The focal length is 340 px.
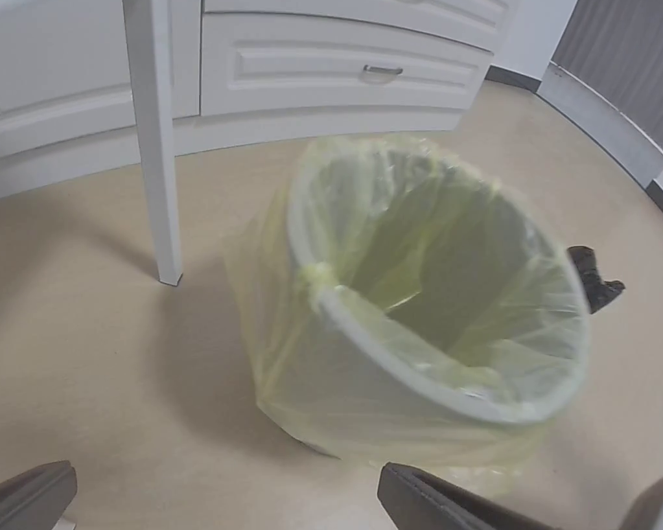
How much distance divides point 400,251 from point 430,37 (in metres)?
0.631

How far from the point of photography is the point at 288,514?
283mm

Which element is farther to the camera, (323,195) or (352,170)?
(352,170)

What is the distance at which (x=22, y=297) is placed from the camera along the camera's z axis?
1.038 feet

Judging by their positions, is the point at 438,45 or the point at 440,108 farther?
the point at 440,108

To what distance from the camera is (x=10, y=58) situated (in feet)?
0.932

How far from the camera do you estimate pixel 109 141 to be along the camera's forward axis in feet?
1.584

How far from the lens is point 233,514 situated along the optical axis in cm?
26.4

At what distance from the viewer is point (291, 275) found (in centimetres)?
17.8

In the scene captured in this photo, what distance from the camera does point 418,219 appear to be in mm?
323

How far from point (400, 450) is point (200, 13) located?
0.593 meters

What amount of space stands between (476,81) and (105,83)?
925mm

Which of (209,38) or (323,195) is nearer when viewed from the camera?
(323,195)

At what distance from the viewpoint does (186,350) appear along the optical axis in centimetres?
35.4

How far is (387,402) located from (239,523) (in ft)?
0.769

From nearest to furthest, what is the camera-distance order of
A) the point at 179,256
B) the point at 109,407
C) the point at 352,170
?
the point at 352,170, the point at 109,407, the point at 179,256

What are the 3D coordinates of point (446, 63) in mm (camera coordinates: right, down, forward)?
(307, -491, 792)

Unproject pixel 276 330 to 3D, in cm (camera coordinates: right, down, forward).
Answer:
(-3.1, 3.8, 19.3)

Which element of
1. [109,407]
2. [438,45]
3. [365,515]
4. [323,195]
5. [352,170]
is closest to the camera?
[323,195]

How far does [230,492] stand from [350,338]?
9.72 inches

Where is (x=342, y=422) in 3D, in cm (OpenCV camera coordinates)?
(1.0, 9.0, 18.6)

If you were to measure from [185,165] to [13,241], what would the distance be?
1.106ft

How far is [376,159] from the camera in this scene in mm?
273
